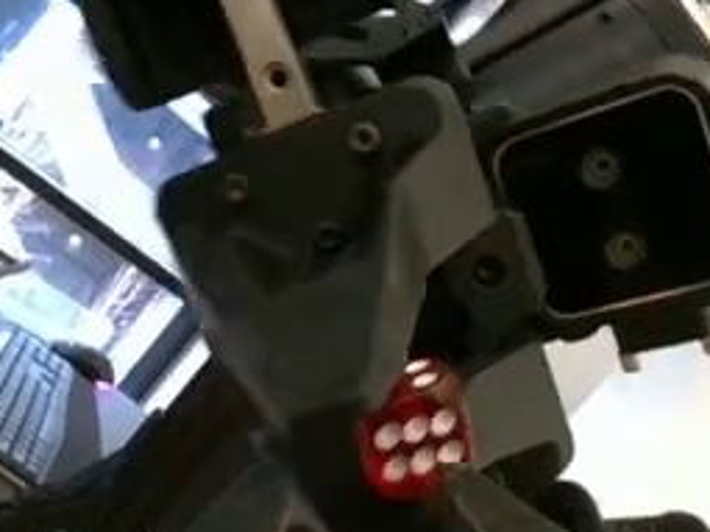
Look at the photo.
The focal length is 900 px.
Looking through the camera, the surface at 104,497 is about 576 mm away.
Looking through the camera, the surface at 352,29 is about 220 mm away.
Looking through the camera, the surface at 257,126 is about 204 mm away.
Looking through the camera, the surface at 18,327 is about 1520 mm away.
